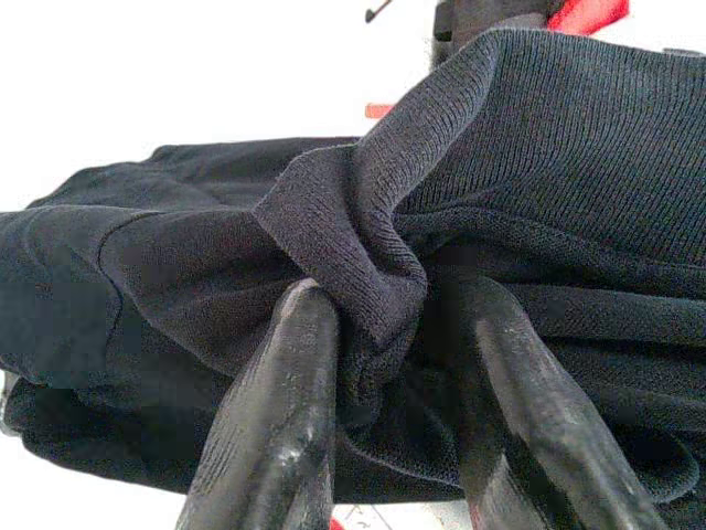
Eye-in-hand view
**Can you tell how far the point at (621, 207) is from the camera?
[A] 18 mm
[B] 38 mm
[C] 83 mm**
[C] 83 mm

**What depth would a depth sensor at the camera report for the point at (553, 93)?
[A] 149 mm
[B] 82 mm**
[B] 82 mm

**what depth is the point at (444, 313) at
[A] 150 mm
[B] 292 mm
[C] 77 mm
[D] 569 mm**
[C] 77 mm

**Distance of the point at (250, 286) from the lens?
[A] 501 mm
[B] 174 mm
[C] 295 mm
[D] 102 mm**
[D] 102 mm

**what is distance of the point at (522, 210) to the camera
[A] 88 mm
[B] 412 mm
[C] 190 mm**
[A] 88 mm

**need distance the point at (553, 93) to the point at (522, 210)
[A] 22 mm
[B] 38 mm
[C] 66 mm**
[A] 22 mm

